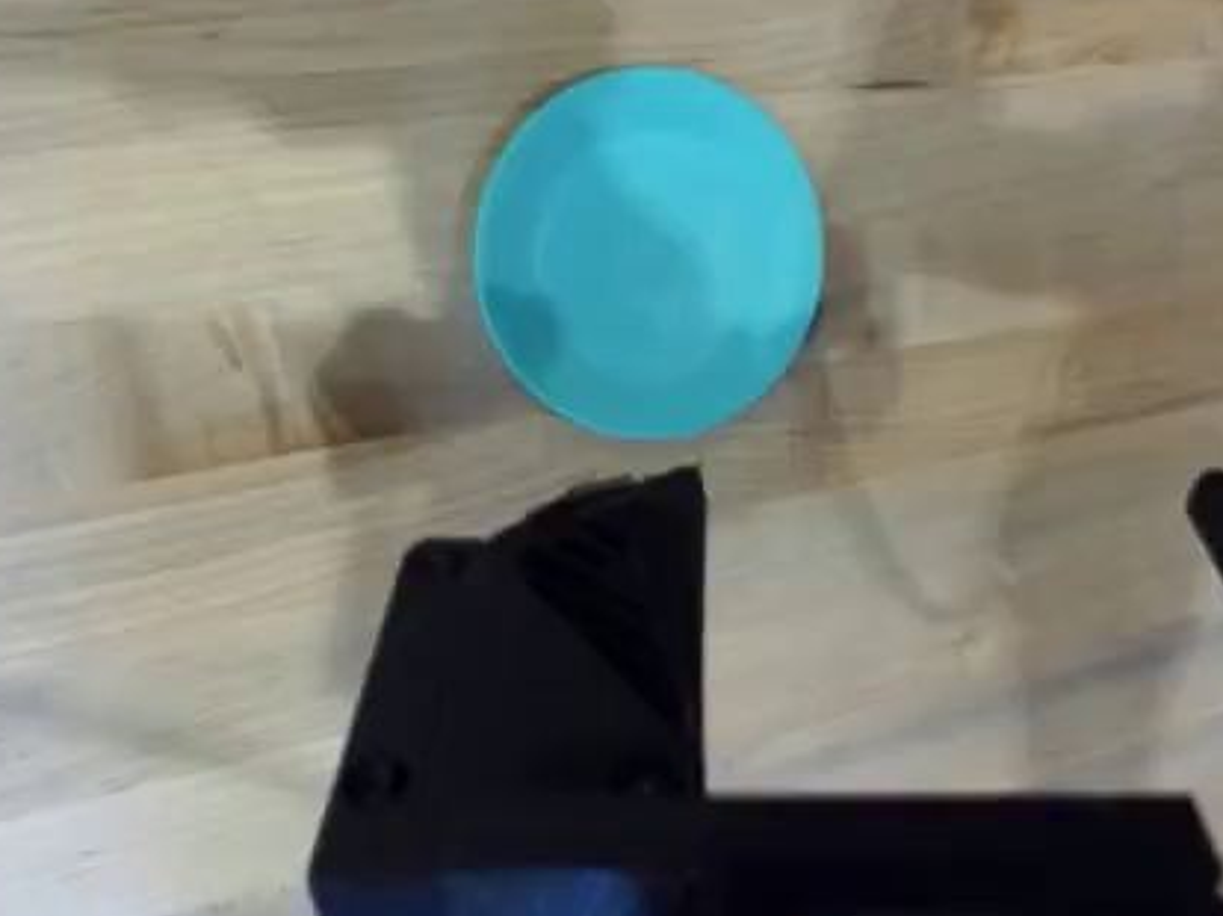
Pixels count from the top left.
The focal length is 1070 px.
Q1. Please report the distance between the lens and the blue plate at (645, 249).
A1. 33.9 centimetres.

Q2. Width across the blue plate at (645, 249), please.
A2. 11.3 centimetres.

